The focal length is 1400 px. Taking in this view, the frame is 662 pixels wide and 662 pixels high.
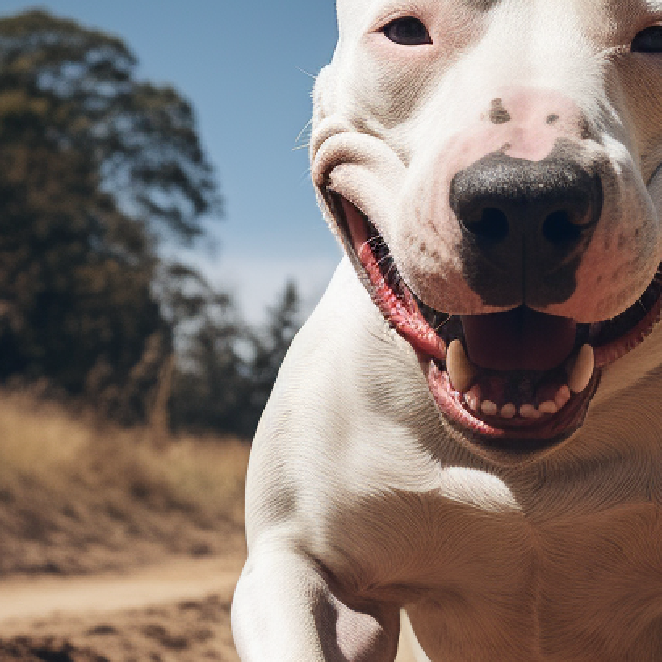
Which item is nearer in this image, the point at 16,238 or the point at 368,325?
the point at 368,325

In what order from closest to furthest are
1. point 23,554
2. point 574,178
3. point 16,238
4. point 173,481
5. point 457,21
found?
point 574,178
point 457,21
point 23,554
point 173,481
point 16,238

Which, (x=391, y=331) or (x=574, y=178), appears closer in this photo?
(x=574, y=178)

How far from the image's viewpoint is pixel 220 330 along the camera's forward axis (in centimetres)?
2566

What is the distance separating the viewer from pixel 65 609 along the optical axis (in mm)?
8152

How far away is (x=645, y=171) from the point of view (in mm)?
2239

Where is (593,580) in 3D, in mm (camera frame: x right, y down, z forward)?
(492, 469, 2572)

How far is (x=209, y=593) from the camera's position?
946 centimetres

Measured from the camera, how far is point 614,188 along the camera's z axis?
1.99 m

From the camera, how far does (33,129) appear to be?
33.4 m

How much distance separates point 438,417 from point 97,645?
4.68 meters

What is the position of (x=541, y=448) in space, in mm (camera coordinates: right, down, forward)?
(318, 176, 2090)

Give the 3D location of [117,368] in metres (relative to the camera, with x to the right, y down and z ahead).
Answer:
(-3.76, 0.71, 25.74)

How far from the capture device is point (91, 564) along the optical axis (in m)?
12.1

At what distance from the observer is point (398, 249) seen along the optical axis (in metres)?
2.15

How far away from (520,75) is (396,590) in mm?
1093

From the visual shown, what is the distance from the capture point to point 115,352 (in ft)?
87.8

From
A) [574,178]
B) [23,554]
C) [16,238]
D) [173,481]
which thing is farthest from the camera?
[16,238]

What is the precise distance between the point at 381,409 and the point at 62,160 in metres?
30.4

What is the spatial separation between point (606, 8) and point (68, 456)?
41.3ft

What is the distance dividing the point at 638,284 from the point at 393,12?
67cm

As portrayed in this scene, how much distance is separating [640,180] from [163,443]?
15.3 m

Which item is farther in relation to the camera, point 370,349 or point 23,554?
point 23,554
